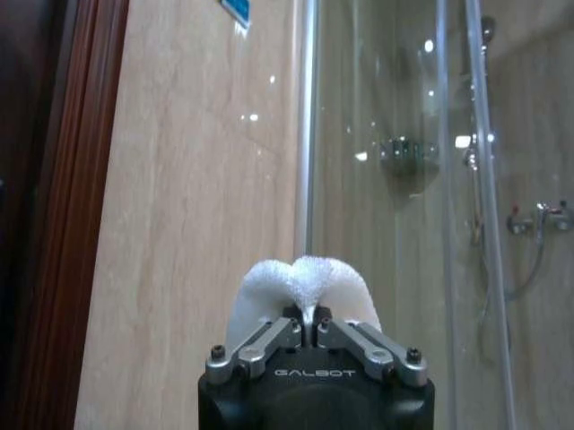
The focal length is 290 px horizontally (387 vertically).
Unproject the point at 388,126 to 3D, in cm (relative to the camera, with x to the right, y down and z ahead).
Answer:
(25.2, -17.8, 76.2)

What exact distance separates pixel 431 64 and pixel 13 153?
85.3cm

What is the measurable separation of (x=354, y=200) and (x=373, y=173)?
0.07 m

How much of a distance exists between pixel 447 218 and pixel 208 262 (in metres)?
0.52

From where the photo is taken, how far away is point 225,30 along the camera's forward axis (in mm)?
694

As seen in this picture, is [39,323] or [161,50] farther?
[161,50]

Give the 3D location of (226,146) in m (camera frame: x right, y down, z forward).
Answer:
(-0.152, -0.123, 0.675)

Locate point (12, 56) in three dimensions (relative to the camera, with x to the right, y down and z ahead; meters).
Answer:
(-0.443, -0.190, 0.459)

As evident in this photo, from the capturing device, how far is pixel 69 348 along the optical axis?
1.345ft

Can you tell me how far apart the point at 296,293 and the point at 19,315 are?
0.44m

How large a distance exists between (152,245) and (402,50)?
70.8 cm

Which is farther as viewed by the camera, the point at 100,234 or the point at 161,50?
the point at 161,50

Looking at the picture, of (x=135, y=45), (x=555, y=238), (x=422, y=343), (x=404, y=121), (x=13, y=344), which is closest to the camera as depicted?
(x=13, y=344)

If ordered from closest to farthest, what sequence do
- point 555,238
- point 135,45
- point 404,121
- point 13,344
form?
point 13,344, point 135,45, point 404,121, point 555,238

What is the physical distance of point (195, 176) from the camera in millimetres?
608

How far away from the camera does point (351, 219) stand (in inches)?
30.83

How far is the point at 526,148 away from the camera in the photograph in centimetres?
129.1

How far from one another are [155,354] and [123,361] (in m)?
0.05

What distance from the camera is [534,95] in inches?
50.26

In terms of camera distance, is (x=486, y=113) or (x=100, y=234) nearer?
(x=100, y=234)

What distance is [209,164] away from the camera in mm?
636

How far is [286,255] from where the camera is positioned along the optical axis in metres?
0.81

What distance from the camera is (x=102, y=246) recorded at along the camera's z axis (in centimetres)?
46.5
